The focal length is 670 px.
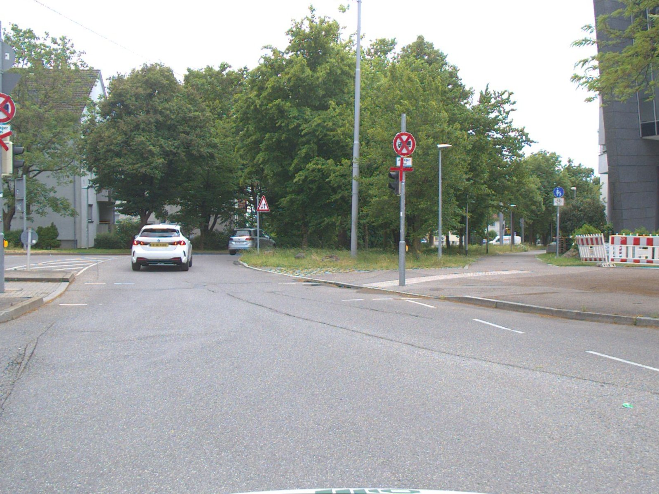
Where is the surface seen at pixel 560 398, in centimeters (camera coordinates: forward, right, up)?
(590, 205, -128)

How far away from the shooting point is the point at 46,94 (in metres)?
46.8

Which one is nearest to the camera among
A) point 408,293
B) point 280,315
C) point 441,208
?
point 280,315

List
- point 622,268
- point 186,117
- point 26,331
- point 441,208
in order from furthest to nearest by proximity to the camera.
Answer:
point 186,117
point 441,208
point 622,268
point 26,331

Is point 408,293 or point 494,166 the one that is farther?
point 494,166

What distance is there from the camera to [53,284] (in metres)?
16.2

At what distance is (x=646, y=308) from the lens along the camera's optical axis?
11.8 meters

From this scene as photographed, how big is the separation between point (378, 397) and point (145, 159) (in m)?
37.1

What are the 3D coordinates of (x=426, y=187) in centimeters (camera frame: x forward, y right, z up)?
(2504, 366, 213)

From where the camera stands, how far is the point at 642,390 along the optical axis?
6.36 metres

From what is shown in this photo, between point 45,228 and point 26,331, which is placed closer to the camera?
point 26,331

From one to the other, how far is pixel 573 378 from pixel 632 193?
30.9 metres

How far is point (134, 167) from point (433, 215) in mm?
20856

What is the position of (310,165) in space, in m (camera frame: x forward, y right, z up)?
(33.93, -0.96, 3.98)

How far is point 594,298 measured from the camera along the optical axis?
1318 cm

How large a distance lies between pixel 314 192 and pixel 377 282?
43.1 ft

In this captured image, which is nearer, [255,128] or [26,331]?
[26,331]

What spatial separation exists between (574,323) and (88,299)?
9256 mm

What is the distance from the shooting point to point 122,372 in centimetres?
699

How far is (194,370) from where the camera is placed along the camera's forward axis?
700cm

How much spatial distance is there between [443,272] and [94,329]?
11878 millimetres

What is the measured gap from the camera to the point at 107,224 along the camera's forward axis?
61117 mm

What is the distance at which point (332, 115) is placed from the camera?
29.4 meters
